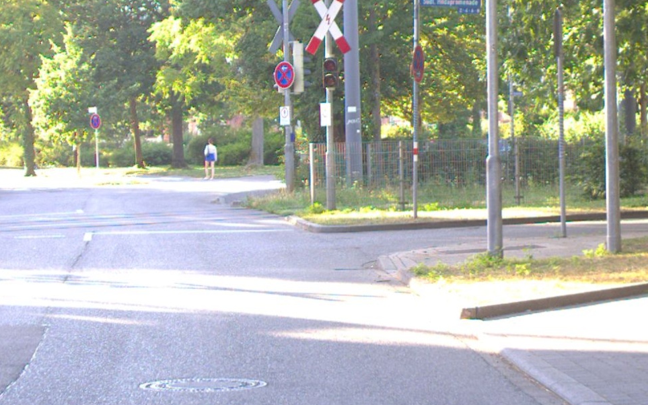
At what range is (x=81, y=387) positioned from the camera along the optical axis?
1410 centimetres

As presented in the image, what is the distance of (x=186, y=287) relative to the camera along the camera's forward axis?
23.7m

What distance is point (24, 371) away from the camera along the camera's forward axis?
15156 millimetres

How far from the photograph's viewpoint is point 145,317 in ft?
64.7

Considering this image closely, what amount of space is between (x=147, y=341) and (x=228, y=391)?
12.0 ft

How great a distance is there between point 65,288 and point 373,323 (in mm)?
5838

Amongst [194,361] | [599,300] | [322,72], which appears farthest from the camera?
[322,72]

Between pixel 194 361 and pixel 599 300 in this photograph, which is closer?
pixel 194 361

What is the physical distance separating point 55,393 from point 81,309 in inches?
272

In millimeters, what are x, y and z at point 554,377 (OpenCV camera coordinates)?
(1457, 1093, 14580)

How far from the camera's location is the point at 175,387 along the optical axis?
14136mm

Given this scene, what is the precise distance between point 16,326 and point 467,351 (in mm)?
4284

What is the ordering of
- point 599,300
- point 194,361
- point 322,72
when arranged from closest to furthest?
1. point 194,361
2. point 599,300
3. point 322,72

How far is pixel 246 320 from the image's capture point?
764 inches

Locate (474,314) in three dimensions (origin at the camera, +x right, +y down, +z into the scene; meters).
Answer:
(1.24, 0.92, 19.14)

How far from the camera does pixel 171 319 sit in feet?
64.4

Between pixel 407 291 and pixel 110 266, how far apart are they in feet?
20.6

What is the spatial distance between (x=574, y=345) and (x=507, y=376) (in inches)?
61.7

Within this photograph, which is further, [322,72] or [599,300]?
[322,72]

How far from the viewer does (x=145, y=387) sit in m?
14.2

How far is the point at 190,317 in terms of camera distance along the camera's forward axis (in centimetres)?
1964

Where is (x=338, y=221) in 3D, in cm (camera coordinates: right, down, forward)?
(24, 30, 3719)
